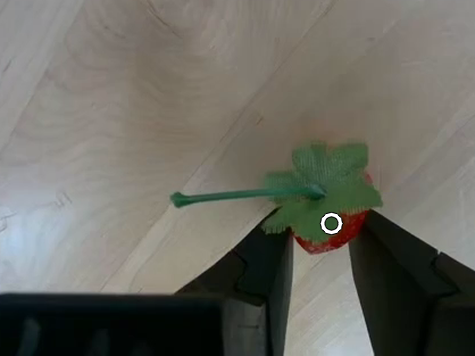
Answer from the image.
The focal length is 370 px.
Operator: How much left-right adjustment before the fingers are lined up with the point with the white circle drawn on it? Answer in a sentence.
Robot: The side-to-side move that centers the gripper on the point with the white circle drawn on it is 0.4 cm right.
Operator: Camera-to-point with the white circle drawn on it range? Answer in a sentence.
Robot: The estimated depth of the point with the white circle drawn on it from the camera is 9.5 cm.
